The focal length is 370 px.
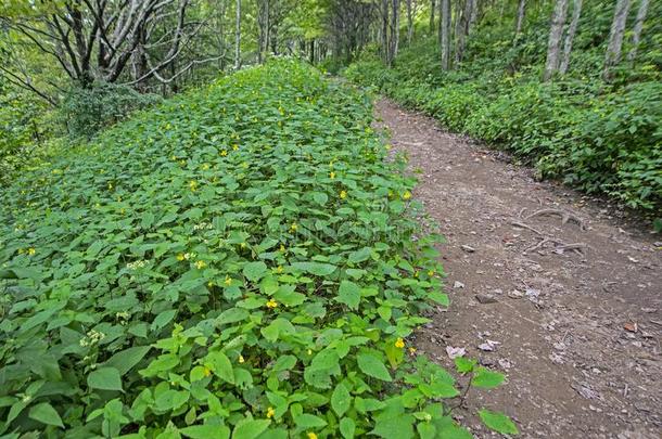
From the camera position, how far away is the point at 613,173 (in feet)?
18.0

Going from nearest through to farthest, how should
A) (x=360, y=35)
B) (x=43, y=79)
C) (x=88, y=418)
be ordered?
(x=88, y=418) < (x=43, y=79) < (x=360, y=35)

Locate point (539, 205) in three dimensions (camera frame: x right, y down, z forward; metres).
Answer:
(3.13, -0.21, 5.59)

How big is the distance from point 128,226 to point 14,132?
902 centimetres

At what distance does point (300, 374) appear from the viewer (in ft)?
7.21

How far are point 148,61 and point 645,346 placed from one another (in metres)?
16.9

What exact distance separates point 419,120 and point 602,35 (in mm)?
5688

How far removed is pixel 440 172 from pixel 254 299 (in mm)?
5624

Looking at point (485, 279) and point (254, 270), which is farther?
point (485, 279)

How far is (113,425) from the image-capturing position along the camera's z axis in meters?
1.62

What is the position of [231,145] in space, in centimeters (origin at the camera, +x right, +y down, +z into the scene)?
(-150, -111, 562)

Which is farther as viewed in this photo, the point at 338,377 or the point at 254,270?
the point at 254,270

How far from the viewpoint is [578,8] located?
8.95 m

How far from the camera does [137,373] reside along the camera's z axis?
207cm

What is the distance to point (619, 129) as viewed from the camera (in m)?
5.47

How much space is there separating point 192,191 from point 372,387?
8.84ft

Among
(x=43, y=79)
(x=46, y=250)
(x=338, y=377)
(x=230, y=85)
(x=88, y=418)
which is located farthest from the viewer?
(x=43, y=79)

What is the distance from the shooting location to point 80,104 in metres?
9.59

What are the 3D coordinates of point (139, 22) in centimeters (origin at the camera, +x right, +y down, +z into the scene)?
(-570, -588, 1109)

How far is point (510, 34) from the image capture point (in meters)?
14.4

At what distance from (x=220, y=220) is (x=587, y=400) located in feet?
10.1

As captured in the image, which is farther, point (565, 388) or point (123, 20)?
point (123, 20)

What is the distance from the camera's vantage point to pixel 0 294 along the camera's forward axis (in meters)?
2.30
